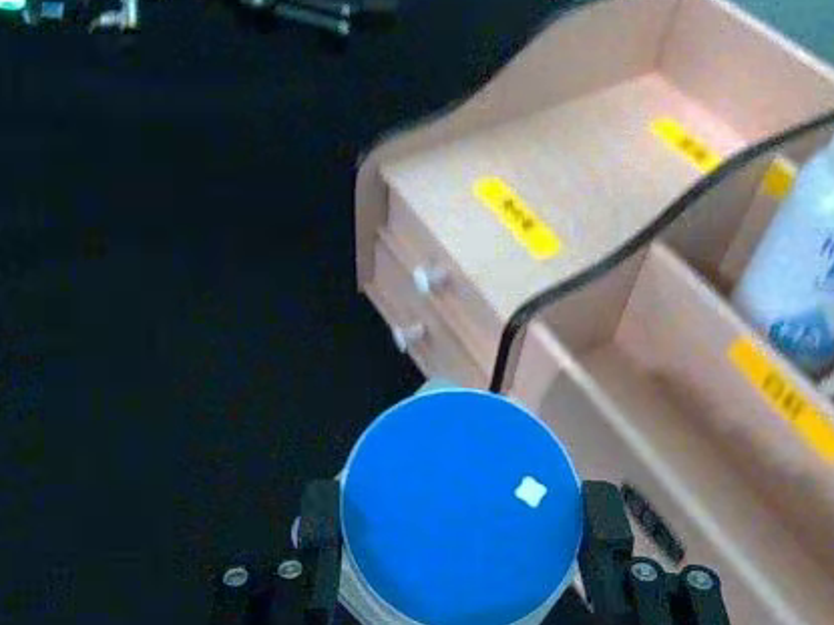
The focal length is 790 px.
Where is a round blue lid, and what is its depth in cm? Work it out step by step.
Location: (459, 491)
Edge pixels: (342, 511), (579, 511)
Apparent size = 579 - 342 = 237 px
Physical size ≈ 4.6 cm
Depth = focal length * physical size / apparent size = 790 * 4.6 / 237 = 15.3 cm
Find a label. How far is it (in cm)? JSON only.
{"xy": [495, 193], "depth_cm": 35.1}
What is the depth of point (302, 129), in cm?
49.9
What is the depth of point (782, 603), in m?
0.228
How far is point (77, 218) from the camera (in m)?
0.437
